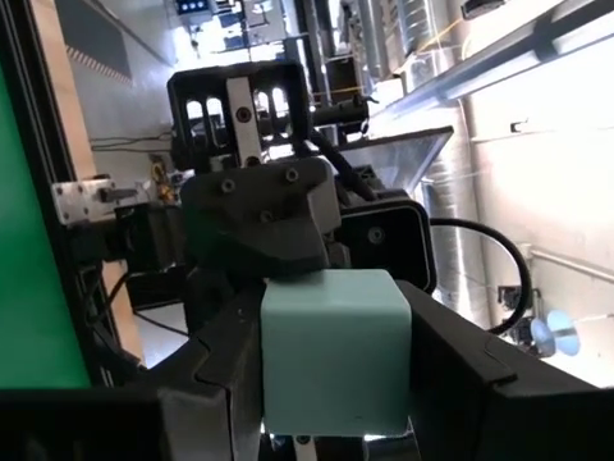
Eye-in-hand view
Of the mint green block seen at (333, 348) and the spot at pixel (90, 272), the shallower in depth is the mint green block seen at (333, 348).
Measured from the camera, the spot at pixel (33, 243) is 44.5 cm away.
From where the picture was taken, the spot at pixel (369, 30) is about 477.0 cm away.
